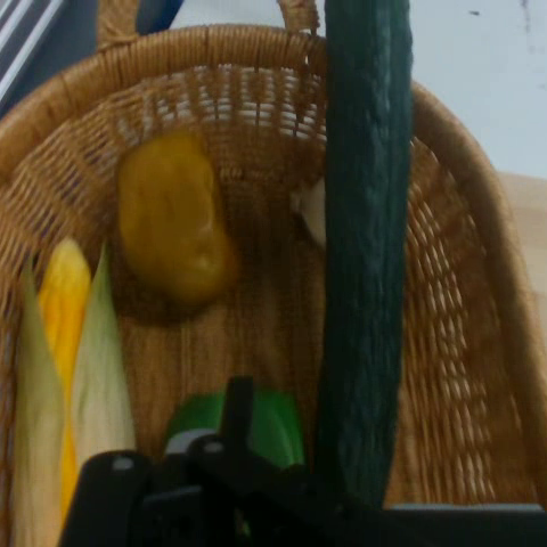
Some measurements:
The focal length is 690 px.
Which piece, right or left, would the green pepper at (267, 423) land in if the picture were sliced top to bottom at a point between the green pepper at (267, 423) and the orange-yellow pepper at (171, 222)?
Right.
After rotating the picture a whole turn, is the green pepper at (267, 423) on the right or left of the corn?
Right.
Ranked by vertical place in the image, with rank 1 nearest the top edge, which of the corn or the orange-yellow pepper at (171, 222) has the lower-numbered rank?
The orange-yellow pepper.
If the wrist camera were aimed at the long dark cucumber, which way should it pan to aim at the orange-yellow pepper at (171, 222), right or left?
Left.
To tow the corn farther from the long dark cucumber, which way should the robot drag it, right or left?
Left.
